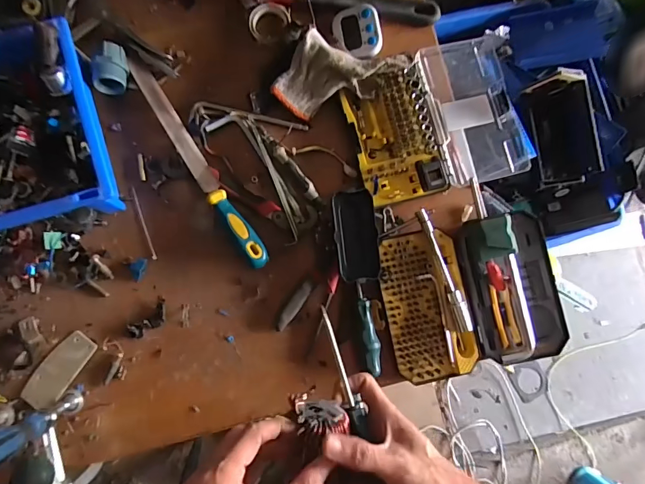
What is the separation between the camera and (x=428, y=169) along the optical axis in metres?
0.532

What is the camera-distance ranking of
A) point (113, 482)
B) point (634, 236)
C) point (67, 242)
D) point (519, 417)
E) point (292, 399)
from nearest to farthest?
point (292, 399) → point (67, 242) → point (113, 482) → point (519, 417) → point (634, 236)

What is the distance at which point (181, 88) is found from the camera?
542mm

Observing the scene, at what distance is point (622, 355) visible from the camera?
134.8cm

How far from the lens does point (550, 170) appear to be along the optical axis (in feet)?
3.192

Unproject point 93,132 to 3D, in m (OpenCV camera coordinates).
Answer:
(-0.251, -0.121, 0.449)

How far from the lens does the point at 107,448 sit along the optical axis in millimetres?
511

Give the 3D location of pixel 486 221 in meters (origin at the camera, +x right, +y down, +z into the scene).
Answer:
(0.199, -0.025, 0.519)

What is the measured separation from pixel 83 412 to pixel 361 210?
0.423 metres

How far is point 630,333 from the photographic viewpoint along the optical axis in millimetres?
1357

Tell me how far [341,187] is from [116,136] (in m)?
0.299

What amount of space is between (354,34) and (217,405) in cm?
50.7

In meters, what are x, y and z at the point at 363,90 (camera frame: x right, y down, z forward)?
(0.052, -0.197, 0.545)

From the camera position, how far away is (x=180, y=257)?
1.724 ft

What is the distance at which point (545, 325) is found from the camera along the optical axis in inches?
21.70

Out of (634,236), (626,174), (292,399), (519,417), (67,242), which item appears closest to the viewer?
(292,399)

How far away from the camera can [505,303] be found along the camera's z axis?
544 millimetres

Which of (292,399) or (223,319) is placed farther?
(223,319)

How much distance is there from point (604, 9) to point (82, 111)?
4.016 feet

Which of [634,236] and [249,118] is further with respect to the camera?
[634,236]

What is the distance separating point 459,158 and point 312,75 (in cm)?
22.3

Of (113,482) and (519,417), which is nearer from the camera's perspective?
(113,482)

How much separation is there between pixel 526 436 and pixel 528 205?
2.380 feet
